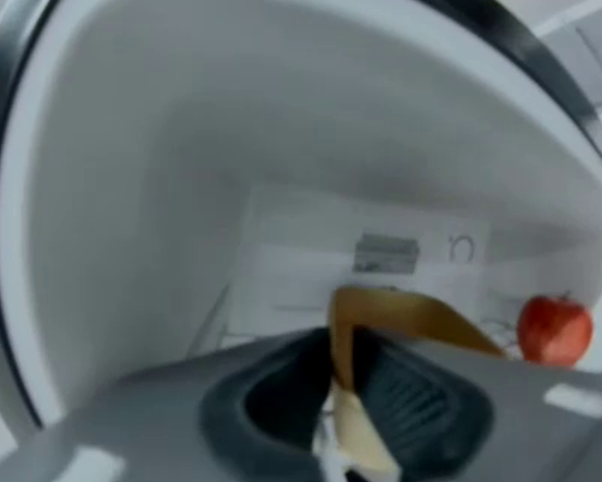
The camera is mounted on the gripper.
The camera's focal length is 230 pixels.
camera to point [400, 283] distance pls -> Maybe 0.267 metres.
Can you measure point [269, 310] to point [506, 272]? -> Straight line: 0.317 metres.
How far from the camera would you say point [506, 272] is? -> I'd estimate 0.238 metres.
